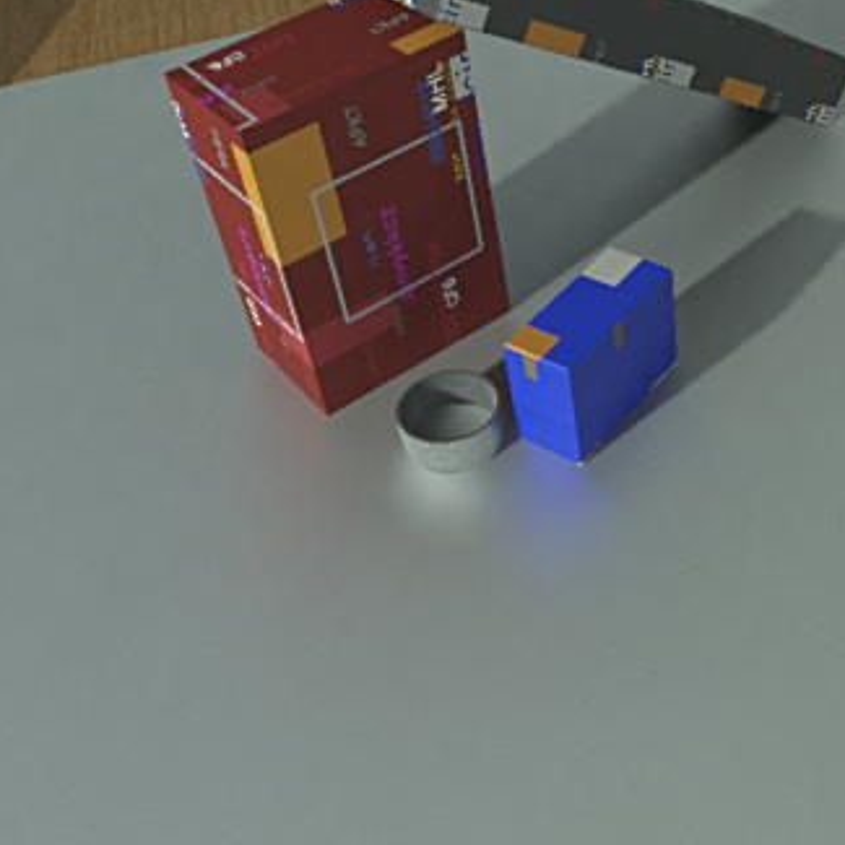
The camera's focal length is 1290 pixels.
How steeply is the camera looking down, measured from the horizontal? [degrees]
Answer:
43
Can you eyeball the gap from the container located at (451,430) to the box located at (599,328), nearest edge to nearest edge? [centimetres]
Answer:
0.5
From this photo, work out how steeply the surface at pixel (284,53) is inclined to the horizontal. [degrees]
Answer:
0
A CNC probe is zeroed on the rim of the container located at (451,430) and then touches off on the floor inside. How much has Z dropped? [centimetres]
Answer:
1.6
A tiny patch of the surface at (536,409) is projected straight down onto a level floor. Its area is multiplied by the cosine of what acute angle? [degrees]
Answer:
90
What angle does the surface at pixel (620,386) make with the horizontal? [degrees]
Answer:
90
